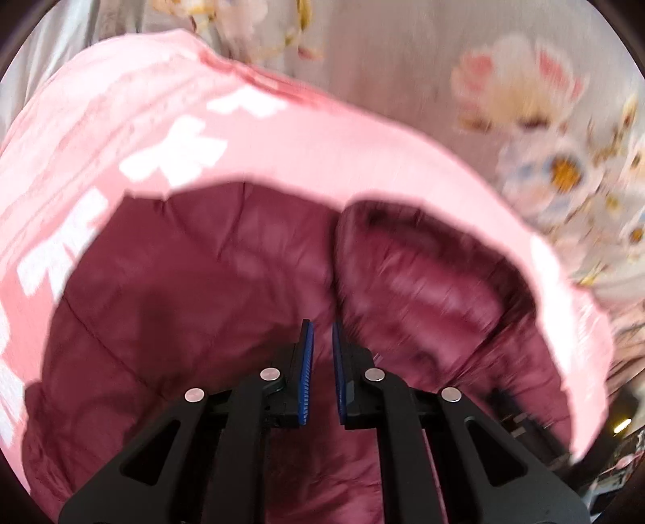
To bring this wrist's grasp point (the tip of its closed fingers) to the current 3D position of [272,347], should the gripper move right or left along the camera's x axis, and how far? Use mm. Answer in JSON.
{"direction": "left", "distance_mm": 27}

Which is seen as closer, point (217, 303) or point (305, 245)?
point (217, 303)

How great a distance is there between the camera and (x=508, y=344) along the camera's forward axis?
0.580 ft

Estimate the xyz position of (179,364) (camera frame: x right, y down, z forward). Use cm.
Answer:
(-7.4, 5.3, 10.5)

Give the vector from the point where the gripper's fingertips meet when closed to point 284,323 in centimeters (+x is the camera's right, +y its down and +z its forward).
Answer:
(-2.2, 0.1, 1.0)

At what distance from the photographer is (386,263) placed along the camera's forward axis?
20.0 centimetres

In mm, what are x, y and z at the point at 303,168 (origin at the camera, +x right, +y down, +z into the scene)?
(-19, -93, 237)

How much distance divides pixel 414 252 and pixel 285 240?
0.383ft

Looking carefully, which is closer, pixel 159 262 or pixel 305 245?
pixel 159 262

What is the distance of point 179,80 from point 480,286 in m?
0.46

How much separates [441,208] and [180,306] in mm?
271

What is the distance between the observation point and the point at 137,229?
137mm

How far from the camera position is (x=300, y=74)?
0.30 m

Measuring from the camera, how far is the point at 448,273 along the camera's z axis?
211 mm

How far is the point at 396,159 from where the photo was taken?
278 mm

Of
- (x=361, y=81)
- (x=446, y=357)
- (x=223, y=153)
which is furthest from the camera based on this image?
(x=361, y=81)

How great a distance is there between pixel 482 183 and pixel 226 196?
392 millimetres

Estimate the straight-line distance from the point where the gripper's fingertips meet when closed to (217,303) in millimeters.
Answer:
61

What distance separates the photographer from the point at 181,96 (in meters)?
0.24

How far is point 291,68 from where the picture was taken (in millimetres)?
300

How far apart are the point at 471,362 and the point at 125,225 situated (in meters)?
0.29

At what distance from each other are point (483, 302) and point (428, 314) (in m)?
0.08

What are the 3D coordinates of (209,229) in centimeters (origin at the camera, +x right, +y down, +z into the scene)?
(-7.6, -2.2, 15.3)

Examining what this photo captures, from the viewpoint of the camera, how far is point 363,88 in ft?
0.97

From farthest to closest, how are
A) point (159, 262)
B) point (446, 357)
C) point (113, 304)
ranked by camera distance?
point (446, 357) → point (159, 262) → point (113, 304)

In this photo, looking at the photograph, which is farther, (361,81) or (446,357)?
(361,81)

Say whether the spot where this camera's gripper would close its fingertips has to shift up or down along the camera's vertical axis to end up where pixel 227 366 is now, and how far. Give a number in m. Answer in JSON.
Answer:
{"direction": "down", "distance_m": 0.019}
